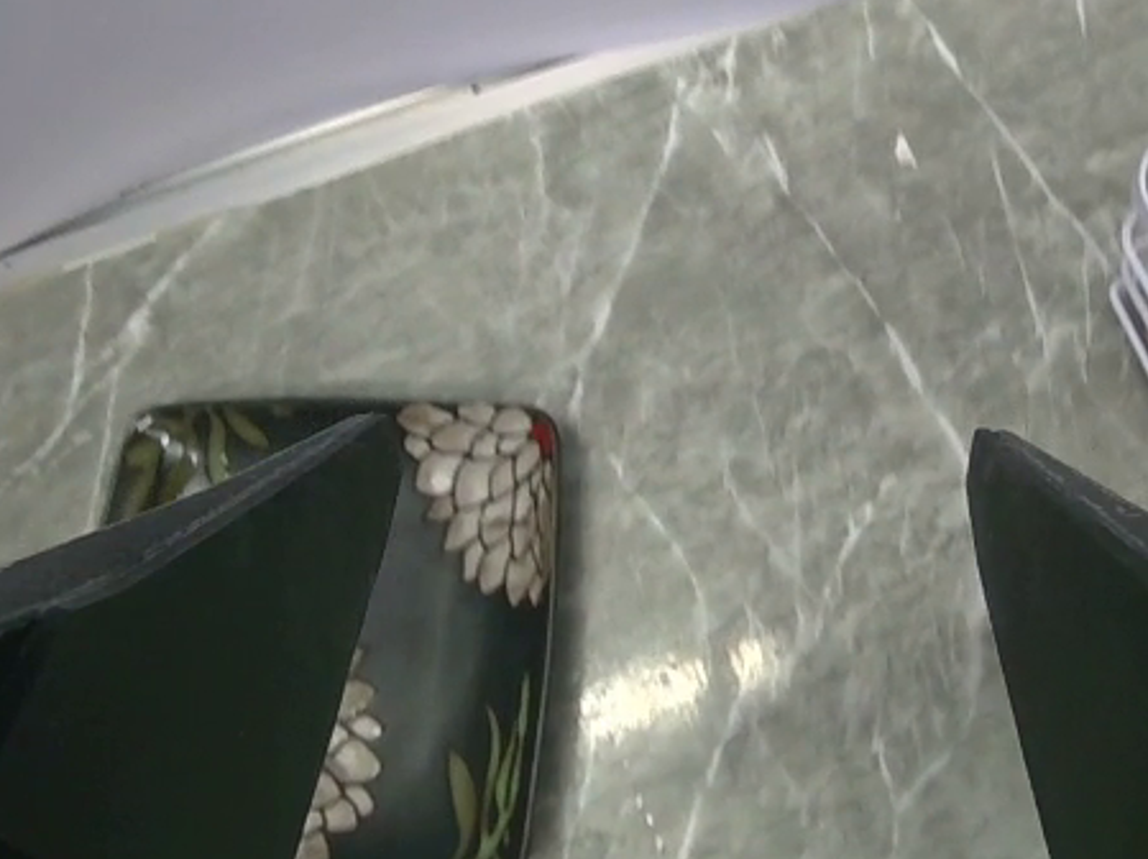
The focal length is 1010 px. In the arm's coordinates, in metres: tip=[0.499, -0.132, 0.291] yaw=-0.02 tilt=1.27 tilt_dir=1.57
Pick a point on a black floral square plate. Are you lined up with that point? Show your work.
Black floral square plate: at (420, 806)
Going straight down, the gripper lands at: (763, 631)
Offset right in the image ≈ -0.130 m
Offset up in the image ≈ -0.066 m
Image right, in the arm's axes = (cos(yaw), sin(yaw)) = (cos(-0.02), sin(-0.02)) = (1.000, -0.020)
Image up, in the arm's axes = (-sin(yaw), cos(yaw)) = (0.020, 1.000)
Move = offset right × image right + offset up × image up = -0.130 × (1.000, -0.020) + (-0.066) × (0.020, 1.000) = (-0.131, -0.063) m
Goal = tip + move = (0.499, -0.132) + (-0.131, -0.063) = (0.368, -0.195) m
Distance to move = √((-0.131)² + (-0.063)²) = 0.145 m
Lined up (within 0.02 m)? 0.145 ≥ 0.02, so no
